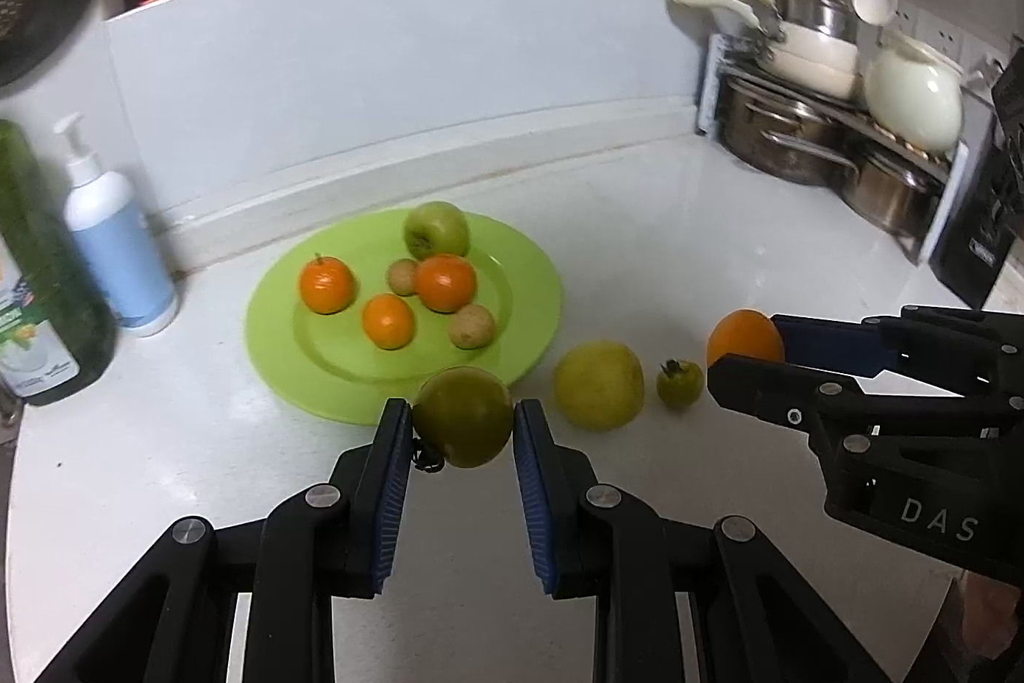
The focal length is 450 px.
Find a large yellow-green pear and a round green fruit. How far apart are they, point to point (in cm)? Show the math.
Large yellow-green pear: pixel (598, 384), depth ≈ 21.6 cm
Round green fruit: pixel (464, 416), depth ≈ 11.5 cm
Offset across the image ≈ 6.9 cm
Depth offset = 21.6 − 11.5 = 10.1 cm
Straight-line distance = √(offset across the image² + depth offset²) = √(6.9² + 10.1²) = 12.2 cm
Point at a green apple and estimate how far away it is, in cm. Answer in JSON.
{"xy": [436, 229], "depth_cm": 32.7}
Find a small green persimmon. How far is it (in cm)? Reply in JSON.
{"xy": [679, 383], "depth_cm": 23.4}
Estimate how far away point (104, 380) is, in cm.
27.2
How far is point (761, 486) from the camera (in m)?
0.198
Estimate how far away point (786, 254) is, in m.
0.366
